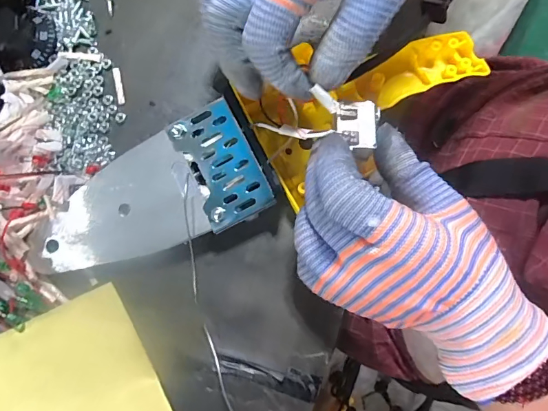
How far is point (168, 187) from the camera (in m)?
0.238
